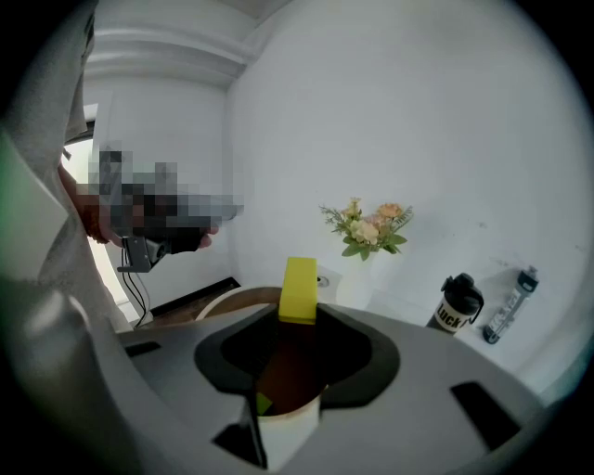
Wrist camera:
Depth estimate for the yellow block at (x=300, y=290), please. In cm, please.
11.3 centimeters or so.

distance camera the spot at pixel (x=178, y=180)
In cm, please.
Somewhere near 85.2 centimeters.

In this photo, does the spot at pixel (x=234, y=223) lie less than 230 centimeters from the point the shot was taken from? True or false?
True

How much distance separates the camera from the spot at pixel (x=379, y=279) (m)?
Approximately 0.437 meters.

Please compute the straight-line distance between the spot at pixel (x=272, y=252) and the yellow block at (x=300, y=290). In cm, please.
They're about 71.4 centimeters apart.

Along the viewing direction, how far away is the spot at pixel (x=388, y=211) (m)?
Its depth is about 0.264 meters.

